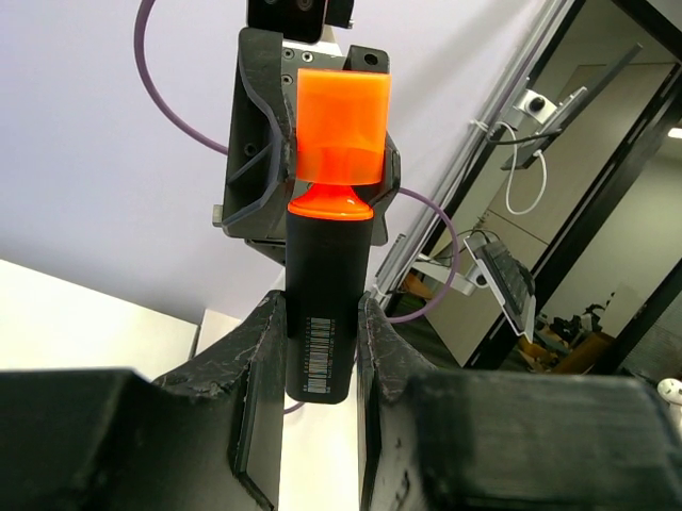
Query: The spot at pixel <276, 138> vs the spot at pixel <474, 91>: is the first one nearer the camera?
Result: Yes
Query: Checking: how far is the spot at pixel <426, 336> from my camera right now? Answer in cm. A rough figure will do.
Result: The depth is 374 centimeters.
Query: please estimate depth for the spot at pixel <280, 103>
Answer in cm. A rough figure will do.
Result: I'd estimate 16 centimeters.
Query: I'd like the distance from the camera to the spot at pixel <331, 454>. Answer in cm. A rough figure will do.
Result: 63 centimeters.
Query: Quick one: depth of the spot at pixel <681, 386>? Answer in cm. A rough figure will do.
Result: Roughly 74 centimeters from the viewpoint.
Query: Kindly provide the distance between the spot at pixel <681, 386> and the spot at pixel <474, 91>. Answer in cm. A rough figure will do.
Result: About 64 centimeters.
Query: i need the depth for the spot at pixel <328, 334>
Answer in cm. A rough figure will do.
Result: I'd estimate 14 centimeters.
